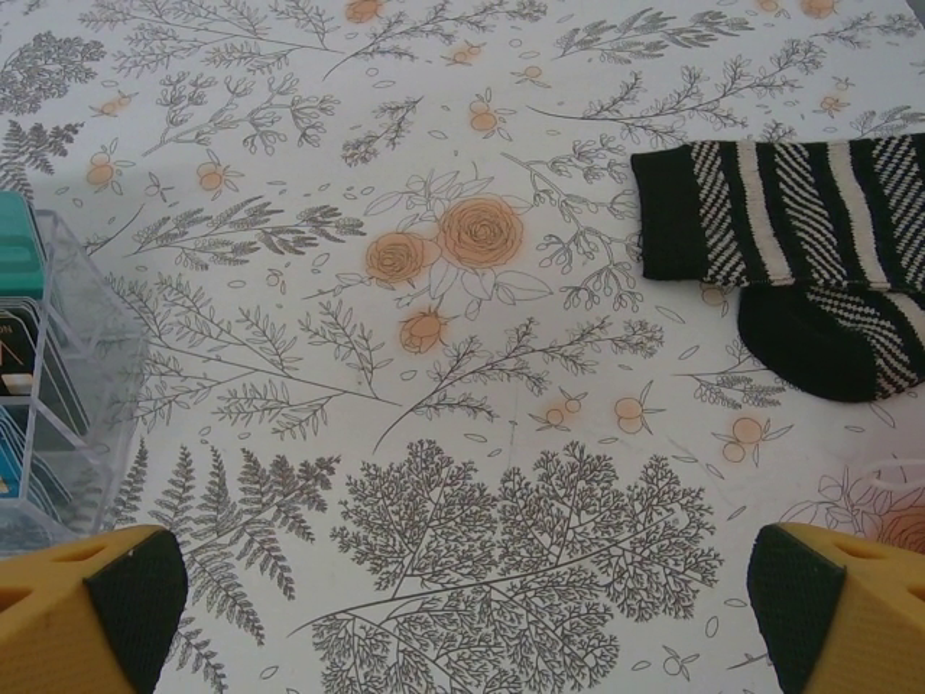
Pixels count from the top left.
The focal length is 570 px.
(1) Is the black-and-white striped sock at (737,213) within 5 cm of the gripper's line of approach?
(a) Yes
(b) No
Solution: (b) No
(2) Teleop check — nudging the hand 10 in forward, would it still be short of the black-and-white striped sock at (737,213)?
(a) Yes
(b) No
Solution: (b) No
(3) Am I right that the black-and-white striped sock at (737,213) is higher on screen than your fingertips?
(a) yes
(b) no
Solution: (a) yes
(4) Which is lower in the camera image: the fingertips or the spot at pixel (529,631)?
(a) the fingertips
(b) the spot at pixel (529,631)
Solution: (b) the spot at pixel (529,631)
